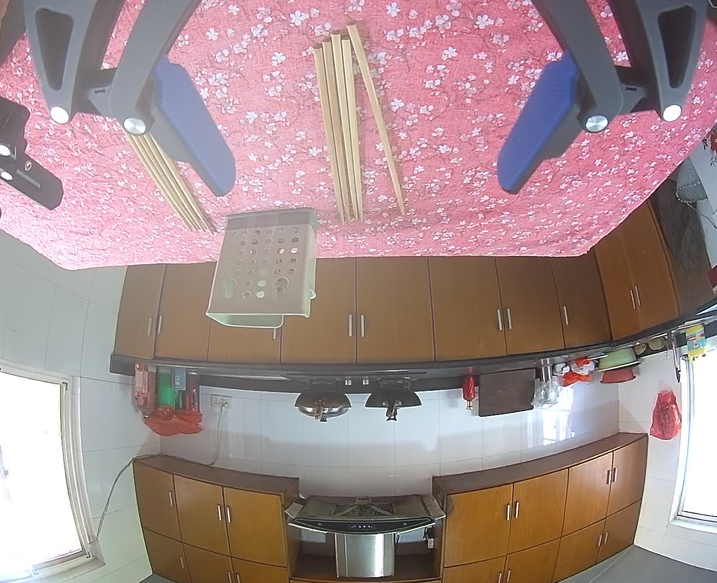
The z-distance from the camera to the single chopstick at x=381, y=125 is 26.1 cm.
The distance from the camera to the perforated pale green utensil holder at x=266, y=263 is 38.4 cm.
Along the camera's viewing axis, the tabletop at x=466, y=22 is 15.3 cm out.
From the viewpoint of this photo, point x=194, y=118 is 7.5 cm away.
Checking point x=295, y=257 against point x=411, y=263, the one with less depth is point x=295, y=257.
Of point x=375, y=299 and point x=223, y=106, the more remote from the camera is point x=375, y=299.
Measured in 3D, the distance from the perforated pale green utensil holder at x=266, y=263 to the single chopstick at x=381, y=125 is 21.7 cm.
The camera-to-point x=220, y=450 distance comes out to 193.2 cm.
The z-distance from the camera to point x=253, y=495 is 149.8 cm.
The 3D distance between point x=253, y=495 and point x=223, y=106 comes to 192.2 cm.
